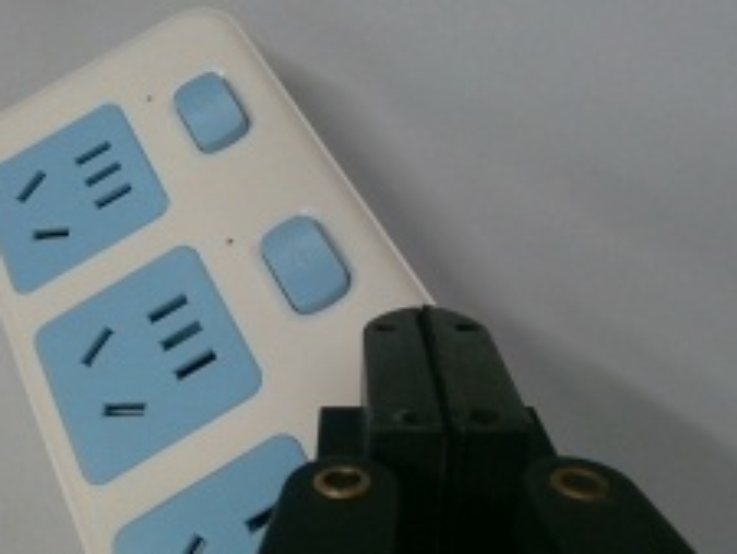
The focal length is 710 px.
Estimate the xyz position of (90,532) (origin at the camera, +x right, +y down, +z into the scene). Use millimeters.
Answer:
(-45, 41, 111)

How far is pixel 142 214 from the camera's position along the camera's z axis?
0.446 ft

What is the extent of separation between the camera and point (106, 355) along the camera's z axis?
124mm

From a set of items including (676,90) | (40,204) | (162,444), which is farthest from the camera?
(676,90)

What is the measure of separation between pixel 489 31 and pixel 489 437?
13.1 cm

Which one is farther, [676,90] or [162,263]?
[676,90]

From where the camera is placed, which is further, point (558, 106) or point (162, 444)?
point (558, 106)

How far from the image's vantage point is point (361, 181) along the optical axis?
0.166m

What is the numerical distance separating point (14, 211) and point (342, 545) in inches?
4.44

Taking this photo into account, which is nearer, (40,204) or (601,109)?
(40,204)

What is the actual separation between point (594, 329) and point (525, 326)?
13mm

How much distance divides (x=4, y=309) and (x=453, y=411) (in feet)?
0.316

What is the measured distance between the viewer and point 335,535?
62 millimetres

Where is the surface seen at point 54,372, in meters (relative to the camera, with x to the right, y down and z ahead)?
(-0.056, 0.017, 0.124)

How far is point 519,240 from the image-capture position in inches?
6.02

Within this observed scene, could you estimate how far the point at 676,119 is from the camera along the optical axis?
0.523 ft

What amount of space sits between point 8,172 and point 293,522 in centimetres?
11.7

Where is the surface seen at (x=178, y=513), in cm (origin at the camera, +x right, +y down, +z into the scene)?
(-3.0, 3.7, 11.0)

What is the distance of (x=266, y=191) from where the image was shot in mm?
134

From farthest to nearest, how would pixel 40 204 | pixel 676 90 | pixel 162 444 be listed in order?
pixel 676 90, pixel 40 204, pixel 162 444

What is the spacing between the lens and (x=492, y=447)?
0.242 ft

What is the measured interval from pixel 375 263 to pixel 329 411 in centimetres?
3.1

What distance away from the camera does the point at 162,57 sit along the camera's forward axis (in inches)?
6.09
